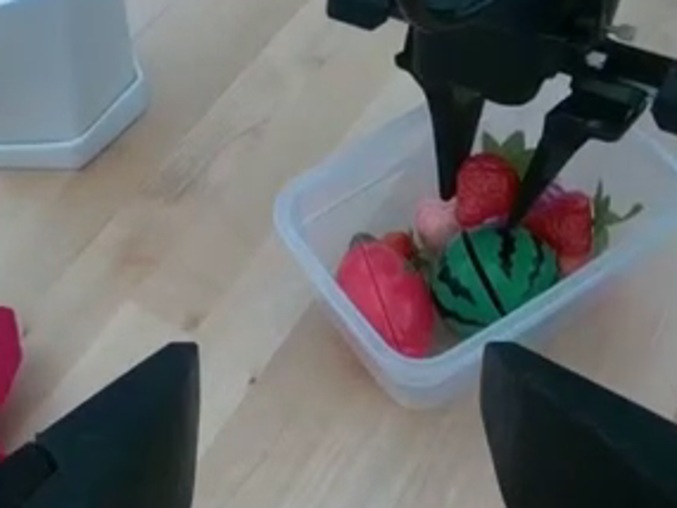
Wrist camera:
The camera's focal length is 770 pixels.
Can you tell if the tub seen at (331,221) is closer to the camera than the surface at (174,27)? Yep
Can you tell if the surface at (96,250) is closer to the camera than the surface at (495,331)? Nope
Can you tell if the surface at (98,169) is closer to the camera than the surface at (592,160)? Nope
Can you tell if the surface at (176,79) is closer to the camera than the surface at (504,478)? Nope
